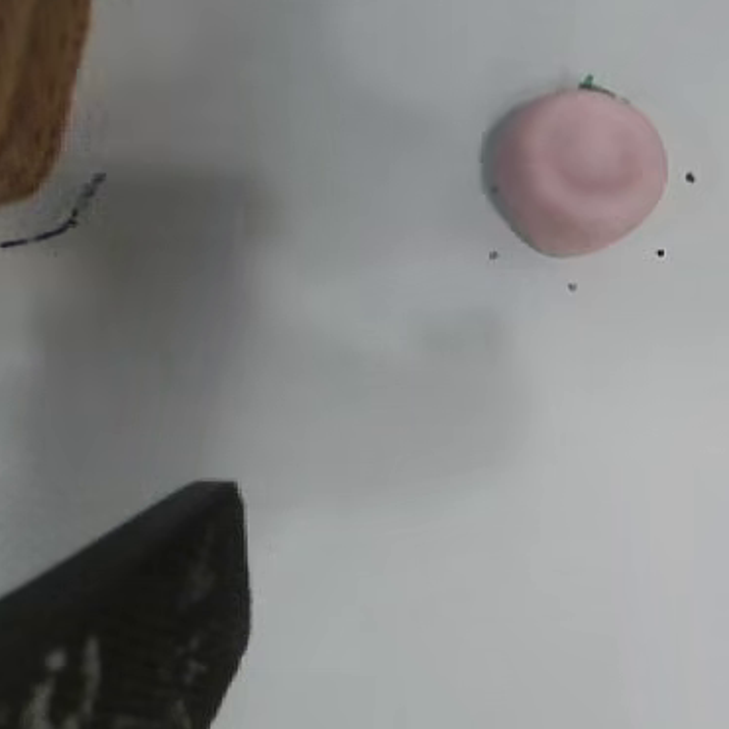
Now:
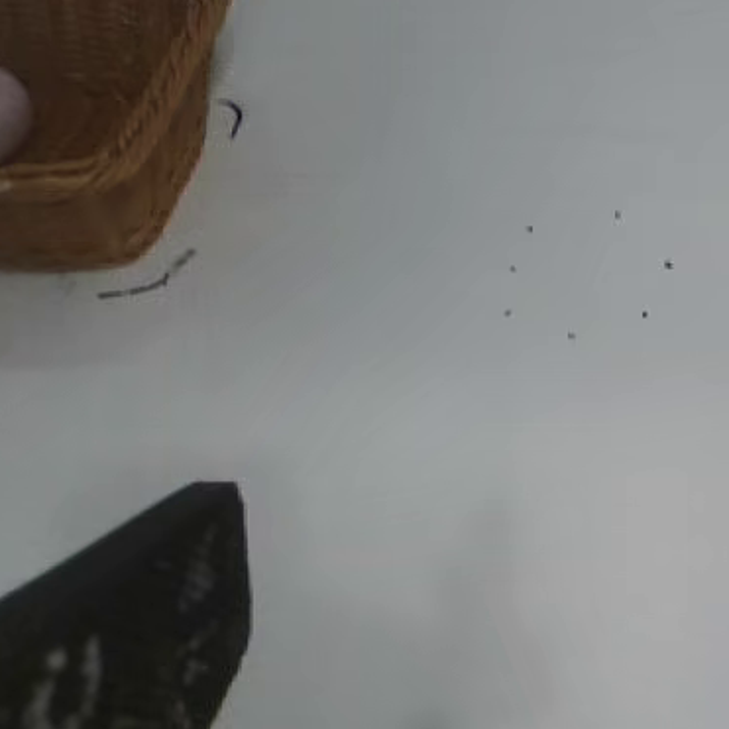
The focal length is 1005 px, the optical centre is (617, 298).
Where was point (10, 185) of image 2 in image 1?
out of view
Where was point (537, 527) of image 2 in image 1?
[539, 553]
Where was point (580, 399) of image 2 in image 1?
[583, 382]
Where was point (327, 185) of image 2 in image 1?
[254, 64]
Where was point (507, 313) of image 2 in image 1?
[492, 259]
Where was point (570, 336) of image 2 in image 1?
[569, 292]
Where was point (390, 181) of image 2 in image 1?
[333, 54]
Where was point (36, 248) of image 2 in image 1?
out of view
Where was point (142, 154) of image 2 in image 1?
[1, 105]
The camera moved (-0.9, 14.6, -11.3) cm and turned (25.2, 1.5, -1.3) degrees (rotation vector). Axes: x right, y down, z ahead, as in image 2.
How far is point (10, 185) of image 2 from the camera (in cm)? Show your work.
In image 1: out of view, so can't triangulate
Depth by eye ≈ 42.3 cm
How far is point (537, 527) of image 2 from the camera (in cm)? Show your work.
In image 1: (539, 553)
Lens distortion: small
Corrected for the turn = (539, 553) rotated by (-25.2, -1.5, 1.3) degrees = (475, 1123)
Shift in y = 1123 - 527 = 596 px
Pixels from centre = 1123 - 298 = 825 px
Depth = (focal length × move down - pixels from centre × move ahead) / shift = (1005 × 14.6 - 825 × (-11.3)) / 596 = (14673 - (-9322.5)) / 596 = 23995.5 / 596 = 40.3 cm
